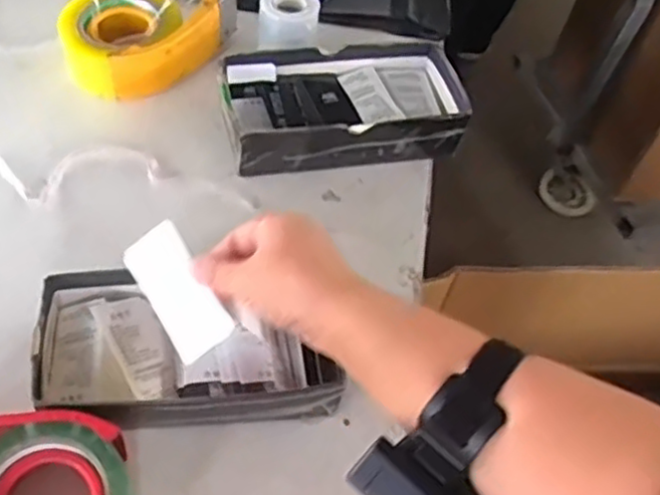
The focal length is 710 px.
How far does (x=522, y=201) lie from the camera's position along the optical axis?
1958 millimetres

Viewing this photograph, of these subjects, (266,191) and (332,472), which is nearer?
(332,472)

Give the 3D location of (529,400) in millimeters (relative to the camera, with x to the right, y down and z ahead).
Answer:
(104, 80, 378)

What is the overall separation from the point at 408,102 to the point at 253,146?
17.3 centimetres

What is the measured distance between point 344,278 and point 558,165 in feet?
5.059

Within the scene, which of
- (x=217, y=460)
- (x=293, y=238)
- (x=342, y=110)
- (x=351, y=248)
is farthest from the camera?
(x=342, y=110)

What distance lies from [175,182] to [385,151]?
0.658ft

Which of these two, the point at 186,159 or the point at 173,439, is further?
the point at 186,159

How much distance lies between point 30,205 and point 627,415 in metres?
0.496

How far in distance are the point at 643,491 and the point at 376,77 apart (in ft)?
1.581

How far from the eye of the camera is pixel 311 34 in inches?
28.93

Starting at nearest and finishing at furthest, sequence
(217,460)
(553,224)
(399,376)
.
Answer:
(399,376) → (217,460) → (553,224)

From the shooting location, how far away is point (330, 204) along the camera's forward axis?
662mm

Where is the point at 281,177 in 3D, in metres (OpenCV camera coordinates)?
(-0.046, -0.066, 0.668)

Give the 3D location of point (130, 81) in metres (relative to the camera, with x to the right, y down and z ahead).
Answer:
(-0.194, -0.161, 0.682)

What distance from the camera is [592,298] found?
1051mm

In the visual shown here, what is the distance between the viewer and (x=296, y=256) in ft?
1.434

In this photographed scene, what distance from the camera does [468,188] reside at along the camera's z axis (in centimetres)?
198.4

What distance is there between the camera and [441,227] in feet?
6.763

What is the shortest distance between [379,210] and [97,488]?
0.336m

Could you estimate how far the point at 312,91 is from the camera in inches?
28.00

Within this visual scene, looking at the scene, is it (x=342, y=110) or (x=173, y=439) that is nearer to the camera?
(x=173, y=439)

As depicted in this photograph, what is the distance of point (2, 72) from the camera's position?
706 mm
